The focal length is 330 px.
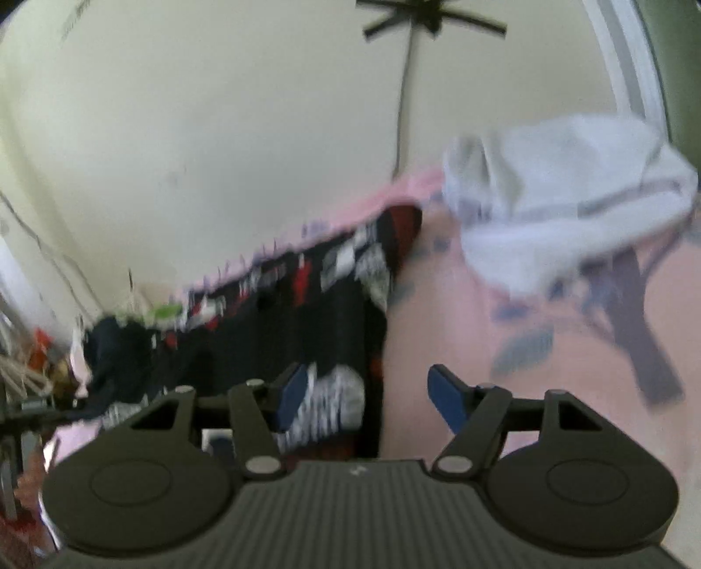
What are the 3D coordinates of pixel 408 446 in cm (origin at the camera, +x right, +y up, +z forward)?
(2.4, -7.7, 14.9)

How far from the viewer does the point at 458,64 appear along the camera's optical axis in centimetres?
34.4

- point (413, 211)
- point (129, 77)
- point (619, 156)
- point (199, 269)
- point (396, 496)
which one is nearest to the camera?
point (396, 496)

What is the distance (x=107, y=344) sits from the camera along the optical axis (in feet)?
1.310

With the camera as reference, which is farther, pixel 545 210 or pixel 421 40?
pixel 421 40

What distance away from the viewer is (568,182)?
0.610ft

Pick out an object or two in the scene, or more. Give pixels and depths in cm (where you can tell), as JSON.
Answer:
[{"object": "dark strap", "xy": [644, 333]}, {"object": "white garment", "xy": [565, 206], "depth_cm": 18.2}]

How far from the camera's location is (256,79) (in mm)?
390

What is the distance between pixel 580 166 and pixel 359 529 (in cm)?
25.0

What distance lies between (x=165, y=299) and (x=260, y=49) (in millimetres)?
604

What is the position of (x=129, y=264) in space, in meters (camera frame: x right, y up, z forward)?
(-0.568, 0.071, 0.651)

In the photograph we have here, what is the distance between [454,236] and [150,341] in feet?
1.486

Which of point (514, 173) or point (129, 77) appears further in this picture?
point (129, 77)

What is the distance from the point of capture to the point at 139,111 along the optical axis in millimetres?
422

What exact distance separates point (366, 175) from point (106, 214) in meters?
0.612

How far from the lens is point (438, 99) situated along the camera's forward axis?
37.9 cm

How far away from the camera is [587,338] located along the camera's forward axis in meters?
0.143

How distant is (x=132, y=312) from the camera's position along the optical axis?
624mm
